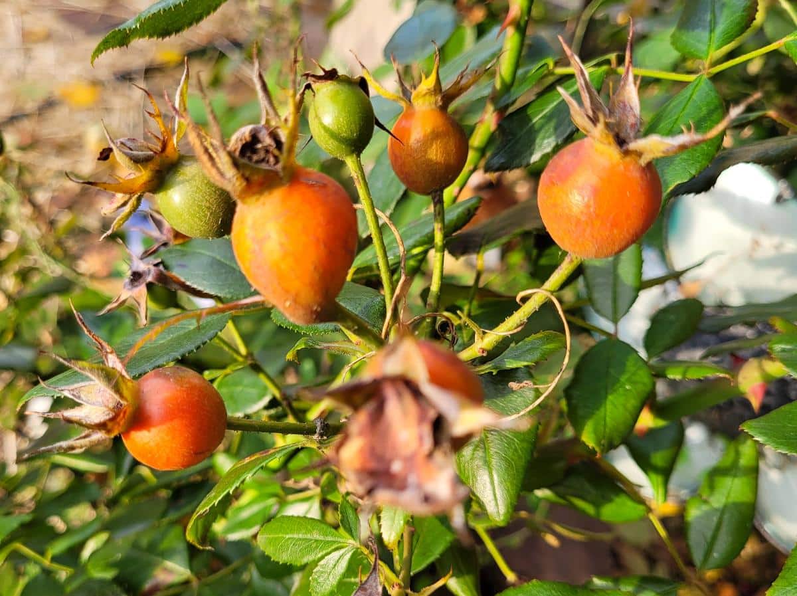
<question>Work out how far the serrated green leaf located at (x=150, y=351) is from the camera's viewpoint. (Unit: cm) Number only.</question>
<answer>18.2</answer>
<question>the point at (x=131, y=157) or the point at (x=316, y=232) nearer to camera</question>
<answer>point at (x=316, y=232)</answer>
<question>Estimate the distance from the camera to the point at (x=688, y=108). (Unit: cm) Number only.</question>
<answer>18.2</answer>
<question>Quick one: depth of the point at (x=253, y=181)? (Unit: cm) Number only.</question>
<answer>12.8</answer>
